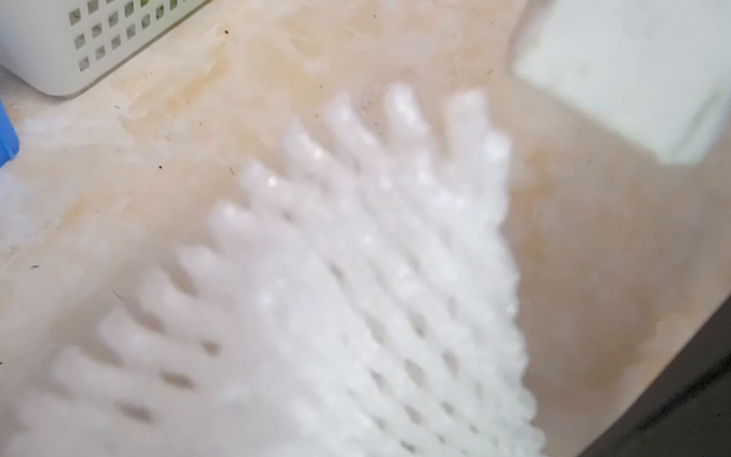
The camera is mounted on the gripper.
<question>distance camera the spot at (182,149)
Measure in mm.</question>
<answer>275 mm.</answer>
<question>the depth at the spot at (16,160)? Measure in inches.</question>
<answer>10.1 in.</answer>
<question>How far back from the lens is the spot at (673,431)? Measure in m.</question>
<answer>0.107 m.</answer>
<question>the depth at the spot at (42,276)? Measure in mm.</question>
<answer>223 mm.</answer>
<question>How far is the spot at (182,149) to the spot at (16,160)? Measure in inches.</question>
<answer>3.1 in.</answer>
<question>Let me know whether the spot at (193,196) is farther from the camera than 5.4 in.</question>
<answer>Yep.</answer>
